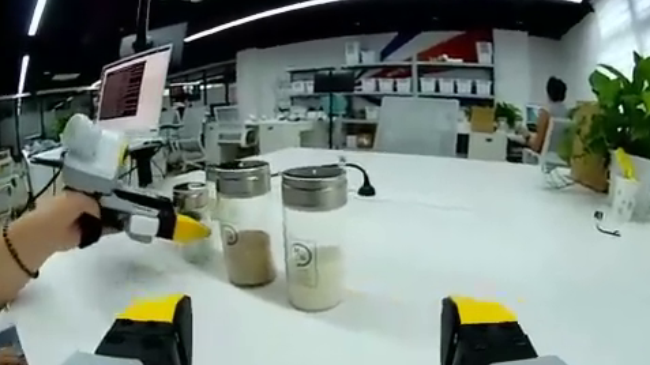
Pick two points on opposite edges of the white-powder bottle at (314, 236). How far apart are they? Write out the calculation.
Actual span ≈ 4.7 cm
Endpoints: (284, 236), (341, 236)
Apparent span = 341 − 284 = 57 px
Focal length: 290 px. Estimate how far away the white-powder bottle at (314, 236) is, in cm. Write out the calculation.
Depth = focal length × actual span ÷ apparent span = 290 × 4.7 ÷ 57 = 23.9 cm
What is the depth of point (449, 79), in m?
4.410
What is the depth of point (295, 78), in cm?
549.1
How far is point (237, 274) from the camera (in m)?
0.271
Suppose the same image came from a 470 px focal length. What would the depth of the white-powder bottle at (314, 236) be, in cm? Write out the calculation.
Depth = focal length × actual span ÷ apparent span = 470 × 4.7 ÷ 57 = 38.8 cm
